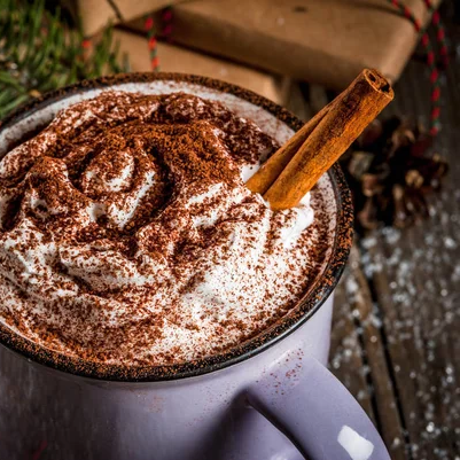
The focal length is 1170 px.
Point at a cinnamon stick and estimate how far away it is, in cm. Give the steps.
Position in the image: (321, 141)
Edges: (265, 199), (384, 78)
Size in pixels = √((384 − 265)² + (199 − 78)²) = 170 px
Physical size ≈ 3.6 cm
Depth = focal length × physical size ÷ size in pixels = 1170 × 3.6 ÷ 170 = 24.8 cm
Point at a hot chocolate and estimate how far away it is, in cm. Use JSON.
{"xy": [141, 233], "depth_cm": 24.5}
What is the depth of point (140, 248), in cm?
24.3
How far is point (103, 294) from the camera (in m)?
0.245
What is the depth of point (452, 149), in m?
0.375
